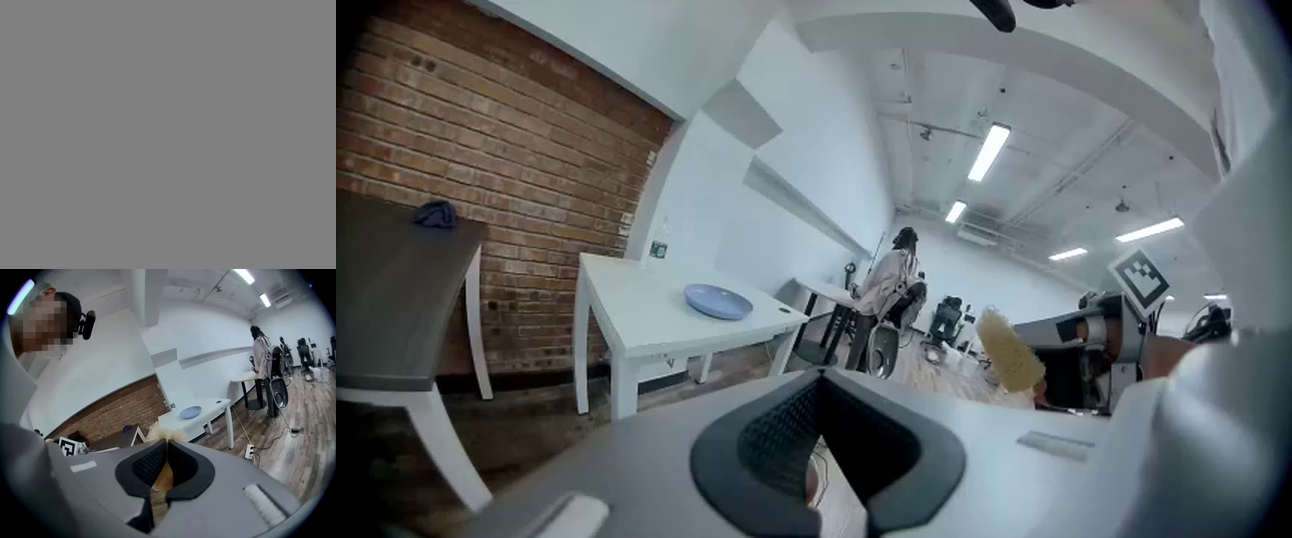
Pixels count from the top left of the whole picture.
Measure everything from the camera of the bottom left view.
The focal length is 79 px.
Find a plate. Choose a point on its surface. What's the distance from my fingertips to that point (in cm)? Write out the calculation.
Where the fingertips would meet: pixel (163, 438), depth: about 10.7 cm
Plate: pixel (189, 412), depth: about 88.5 cm
Forward = object depth - fingertip depth = 88.5 - 10.7 = 77.8 cm
Right of the fingertips: about 25.1 cm
Down from the fingertips: about 7.3 cm
Distance = sqrt(forward^2 + right^2 + down^2) = sqrt(77.8^2 + 25.1^2 + 7.3^2) = 82.1 cm
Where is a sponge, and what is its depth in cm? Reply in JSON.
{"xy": [162, 434], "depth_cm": 11.6}
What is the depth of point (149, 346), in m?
0.944
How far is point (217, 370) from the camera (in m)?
1.582
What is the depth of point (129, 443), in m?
0.782
